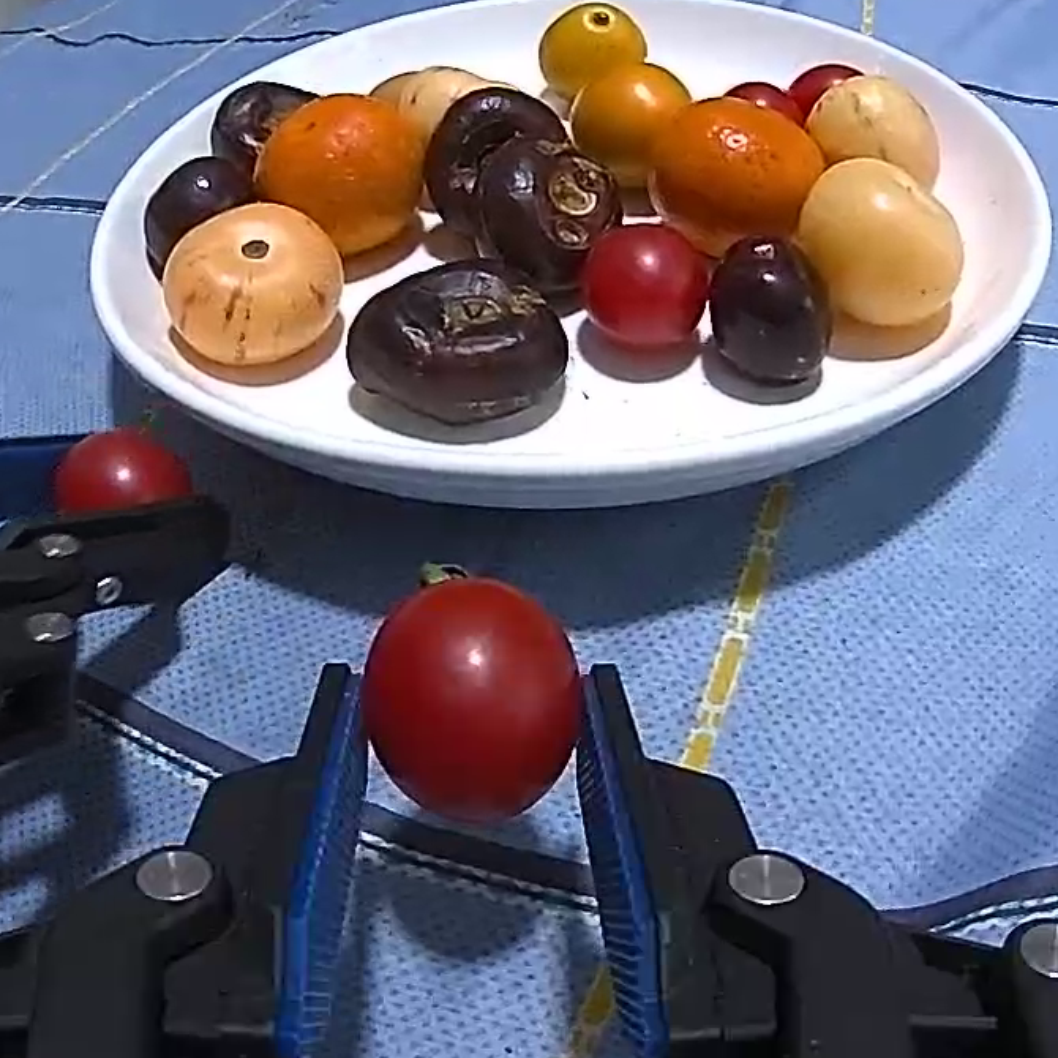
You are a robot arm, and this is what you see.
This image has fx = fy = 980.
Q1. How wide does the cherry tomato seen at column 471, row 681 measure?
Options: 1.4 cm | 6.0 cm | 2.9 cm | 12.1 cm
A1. 2.9 cm

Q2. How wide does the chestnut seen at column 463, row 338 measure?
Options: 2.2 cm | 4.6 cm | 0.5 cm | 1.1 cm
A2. 4.6 cm

